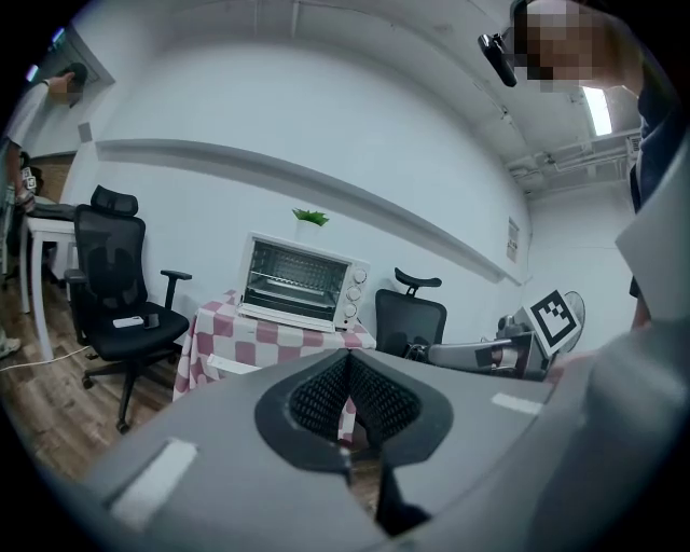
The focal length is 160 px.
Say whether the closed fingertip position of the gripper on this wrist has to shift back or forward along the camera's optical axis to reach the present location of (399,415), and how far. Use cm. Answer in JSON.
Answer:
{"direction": "back", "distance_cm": 5.1}

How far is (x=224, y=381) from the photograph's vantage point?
0.06 metres

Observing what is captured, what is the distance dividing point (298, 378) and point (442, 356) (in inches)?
6.53

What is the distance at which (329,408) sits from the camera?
80 mm

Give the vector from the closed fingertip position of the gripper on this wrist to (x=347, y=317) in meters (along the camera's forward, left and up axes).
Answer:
(0.446, 0.003, -0.099)

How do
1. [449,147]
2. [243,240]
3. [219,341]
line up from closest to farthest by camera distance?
[219,341] < [243,240] < [449,147]

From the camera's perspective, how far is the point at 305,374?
7.4cm

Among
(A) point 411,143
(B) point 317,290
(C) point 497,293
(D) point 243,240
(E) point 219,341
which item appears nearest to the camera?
(E) point 219,341

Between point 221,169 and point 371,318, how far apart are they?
1511 mm

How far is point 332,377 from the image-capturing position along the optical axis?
0.09m

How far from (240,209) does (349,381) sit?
114.5cm

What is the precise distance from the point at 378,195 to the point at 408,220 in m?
0.36

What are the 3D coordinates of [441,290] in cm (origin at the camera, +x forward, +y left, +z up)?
(137.5, -87.9, -15.4)

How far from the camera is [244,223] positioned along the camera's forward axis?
90.7 centimetres

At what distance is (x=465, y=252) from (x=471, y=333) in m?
0.99

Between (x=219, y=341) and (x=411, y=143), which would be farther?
(x=411, y=143)

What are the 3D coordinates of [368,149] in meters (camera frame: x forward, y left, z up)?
(0.933, -0.147, 0.840)

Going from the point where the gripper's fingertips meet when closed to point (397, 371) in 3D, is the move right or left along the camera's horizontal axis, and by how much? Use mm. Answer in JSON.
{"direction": "right", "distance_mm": 19}

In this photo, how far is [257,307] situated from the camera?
491 millimetres

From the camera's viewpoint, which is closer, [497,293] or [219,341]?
[219,341]

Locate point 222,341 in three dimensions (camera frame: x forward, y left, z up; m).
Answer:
(0.399, 0.371, -0.203)

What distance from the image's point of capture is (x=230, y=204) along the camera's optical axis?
868mm

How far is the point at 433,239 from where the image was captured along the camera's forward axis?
51.49 inches

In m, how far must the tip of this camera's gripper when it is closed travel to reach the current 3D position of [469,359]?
0.13

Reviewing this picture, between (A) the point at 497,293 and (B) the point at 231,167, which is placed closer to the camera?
(B) the point at 231,167

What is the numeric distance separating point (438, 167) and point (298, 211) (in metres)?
1.25

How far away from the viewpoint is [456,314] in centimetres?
146.7
